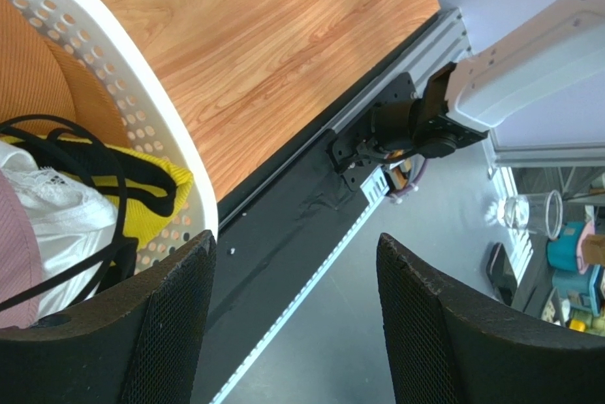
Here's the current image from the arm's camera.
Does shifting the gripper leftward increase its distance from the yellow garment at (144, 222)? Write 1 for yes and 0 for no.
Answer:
0
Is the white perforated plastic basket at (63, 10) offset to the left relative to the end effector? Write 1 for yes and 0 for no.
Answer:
1
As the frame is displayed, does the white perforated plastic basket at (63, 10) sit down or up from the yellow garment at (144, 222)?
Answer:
up
